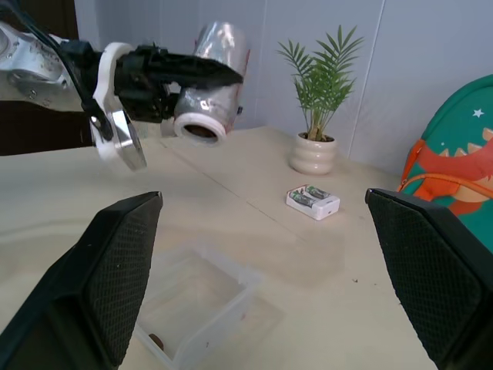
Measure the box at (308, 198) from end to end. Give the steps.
Physical size ≈ 8.2 cm
Edge pixels: (291, 190), (335, 212)
Size in the image = √((335 − 291)² + (212 − 190)²) = 49 px
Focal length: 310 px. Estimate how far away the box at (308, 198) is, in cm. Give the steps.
Distance from the camera = focal length × physical size ÷ size in the image = 310 × 8.2 ÷ 49 = 51.9 cm
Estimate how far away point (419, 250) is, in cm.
7.3
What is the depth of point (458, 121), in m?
0.481
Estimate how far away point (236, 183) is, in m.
0.591
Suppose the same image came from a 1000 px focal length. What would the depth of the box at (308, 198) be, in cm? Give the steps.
Distance from the camera = focal length × physical size ÷ size in the image = 1000 × 8.2 ÷ 49 = 167.3 cm
